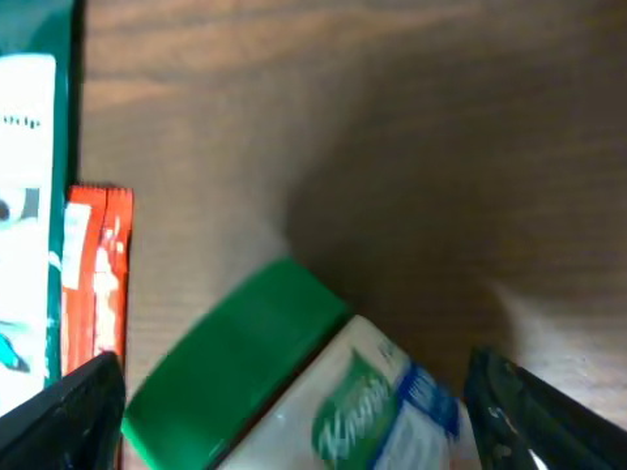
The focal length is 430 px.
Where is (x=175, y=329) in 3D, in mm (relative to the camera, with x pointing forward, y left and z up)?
(166, 55, -38)

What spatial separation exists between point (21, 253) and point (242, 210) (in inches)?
4.01

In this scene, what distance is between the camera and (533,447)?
0.071 metres

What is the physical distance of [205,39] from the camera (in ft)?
0.498

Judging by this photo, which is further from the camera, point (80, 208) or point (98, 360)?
point (80, 208)

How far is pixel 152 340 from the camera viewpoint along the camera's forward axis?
170 mm

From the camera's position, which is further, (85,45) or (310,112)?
(85,45)

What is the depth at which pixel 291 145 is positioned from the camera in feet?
0.474

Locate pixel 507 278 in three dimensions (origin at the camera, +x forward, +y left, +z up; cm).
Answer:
(12.7, -5.7, -1.3)

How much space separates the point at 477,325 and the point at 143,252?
4.96 inches

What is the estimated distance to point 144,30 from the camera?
0.160 metres

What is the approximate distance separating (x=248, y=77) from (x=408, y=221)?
0.074 m

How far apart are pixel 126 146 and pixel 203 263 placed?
58 millimetres

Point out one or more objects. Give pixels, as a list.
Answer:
- green-capped bottle [241, 342]

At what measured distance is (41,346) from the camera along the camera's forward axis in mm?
174

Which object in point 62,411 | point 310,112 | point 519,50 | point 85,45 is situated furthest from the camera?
point 85,45

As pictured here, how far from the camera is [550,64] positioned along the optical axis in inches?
4.70

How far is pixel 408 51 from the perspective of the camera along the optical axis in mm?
130
